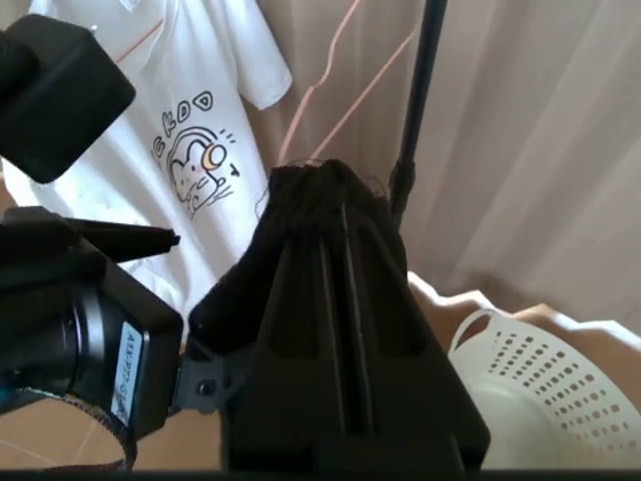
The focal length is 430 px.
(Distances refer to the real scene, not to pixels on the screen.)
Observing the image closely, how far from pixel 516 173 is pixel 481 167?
0.067 m

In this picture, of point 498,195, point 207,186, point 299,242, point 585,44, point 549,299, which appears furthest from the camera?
point 549,299

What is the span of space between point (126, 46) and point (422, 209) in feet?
2.622

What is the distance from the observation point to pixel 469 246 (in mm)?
1160

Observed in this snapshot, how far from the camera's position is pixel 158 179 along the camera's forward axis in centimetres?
60.1

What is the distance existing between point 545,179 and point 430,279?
0.537 m

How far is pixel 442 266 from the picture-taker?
4.196ft

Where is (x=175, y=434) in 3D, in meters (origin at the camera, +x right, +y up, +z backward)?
(-0.394, -0.529, -1.165)

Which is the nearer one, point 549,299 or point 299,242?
point 299,242

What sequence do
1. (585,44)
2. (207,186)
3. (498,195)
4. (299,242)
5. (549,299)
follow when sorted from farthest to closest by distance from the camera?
(549,299) → (498,195) → (207,186) → (585,44) → (299,242)

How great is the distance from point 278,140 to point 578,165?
600 mm

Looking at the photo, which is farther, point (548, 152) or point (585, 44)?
point (548, 152)

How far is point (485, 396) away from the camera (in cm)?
121.1

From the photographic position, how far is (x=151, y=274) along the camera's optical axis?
25.90 inches

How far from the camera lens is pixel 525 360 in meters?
1.089

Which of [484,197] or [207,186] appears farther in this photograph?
[484,197]

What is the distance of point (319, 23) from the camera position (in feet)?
2.386

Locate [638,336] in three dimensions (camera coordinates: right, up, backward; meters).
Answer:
(0.909, -0.273, -1.283)

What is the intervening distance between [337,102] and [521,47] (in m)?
0.333

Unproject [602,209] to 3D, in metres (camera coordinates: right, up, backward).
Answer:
(0.577, 0.064, -0.917)

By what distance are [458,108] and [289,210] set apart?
79.8 cm

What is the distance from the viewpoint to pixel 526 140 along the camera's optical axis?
32.74 inches

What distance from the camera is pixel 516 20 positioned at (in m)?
0.673
